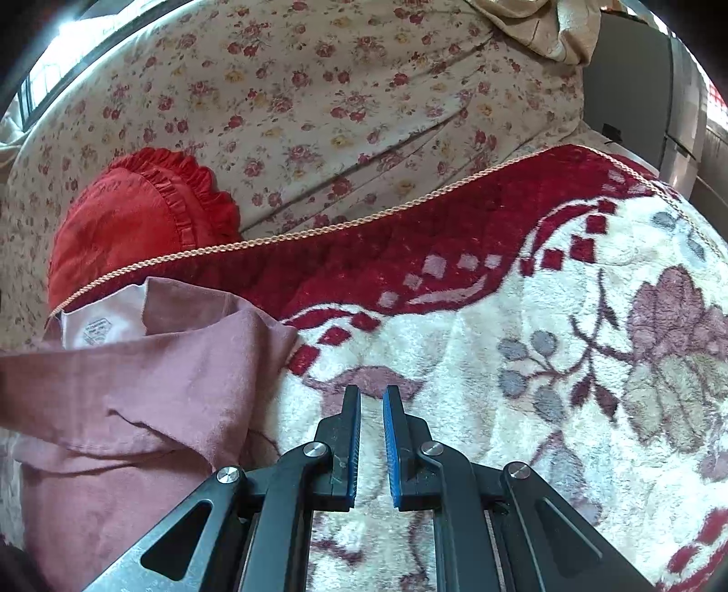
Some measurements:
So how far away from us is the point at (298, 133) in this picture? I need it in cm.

Estimated at 31.0 cm.

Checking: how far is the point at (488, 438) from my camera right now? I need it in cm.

Close to 14.6 cm.

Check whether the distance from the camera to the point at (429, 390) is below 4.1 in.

no

